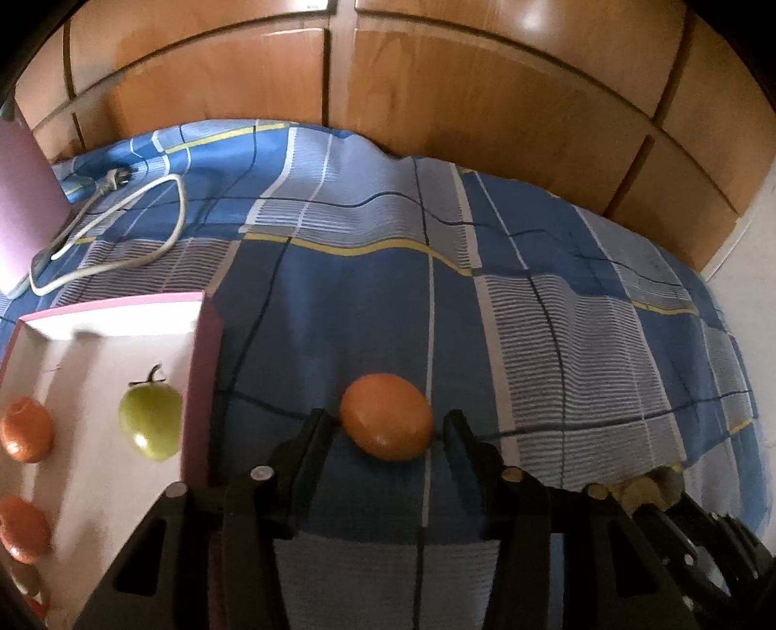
| the blue checked cloth distance to camera | 174mm |
| the orange fruit at pixel (387,417) est. width | 39mm |
| the green fruit at pixel (151,420) observed depth | 86mm |
